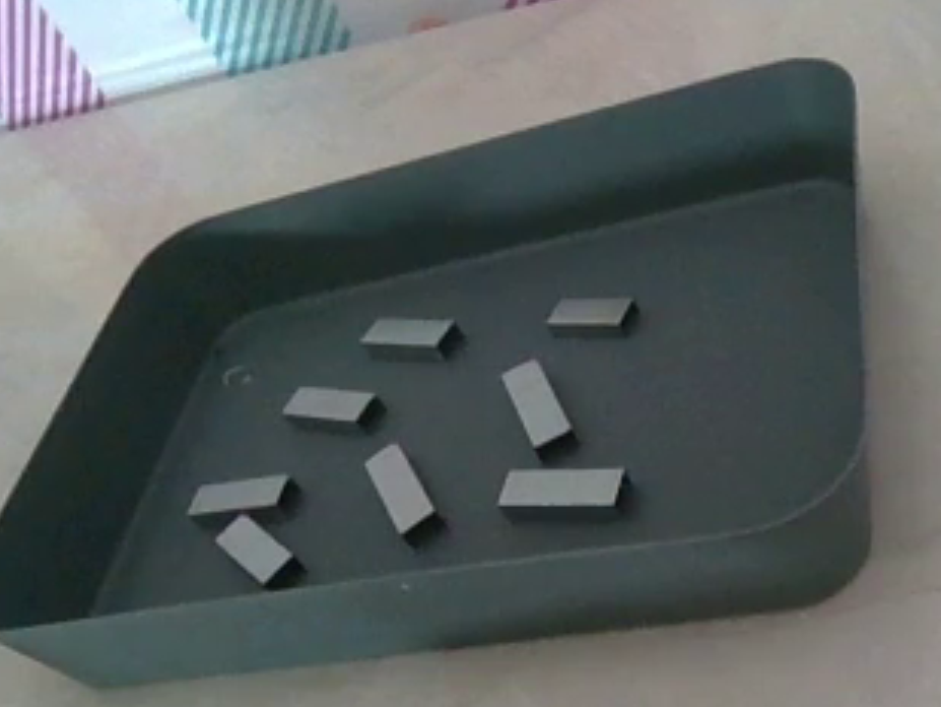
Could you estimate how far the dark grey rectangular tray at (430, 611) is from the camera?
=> about 30.3 centimeters
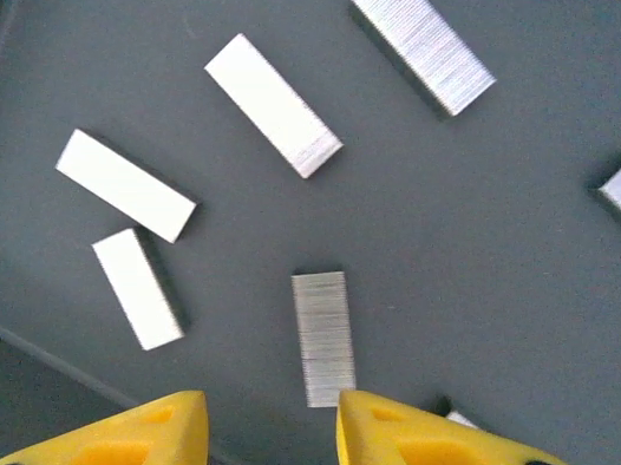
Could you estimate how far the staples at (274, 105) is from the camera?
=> about 11.0 centimeters
